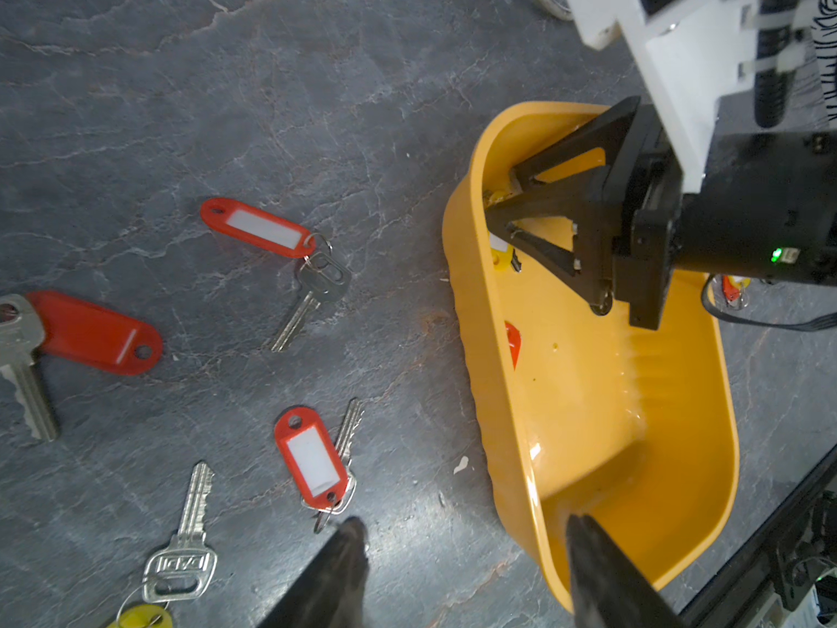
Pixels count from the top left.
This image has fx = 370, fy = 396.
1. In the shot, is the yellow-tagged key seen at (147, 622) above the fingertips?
No
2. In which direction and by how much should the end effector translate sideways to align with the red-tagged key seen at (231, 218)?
10.9 centimetres to the left
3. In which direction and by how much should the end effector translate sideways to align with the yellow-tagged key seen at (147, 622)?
13.2 centimetres to the left
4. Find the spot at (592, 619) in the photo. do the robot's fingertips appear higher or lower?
Higher
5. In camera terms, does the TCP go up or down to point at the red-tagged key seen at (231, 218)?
Up
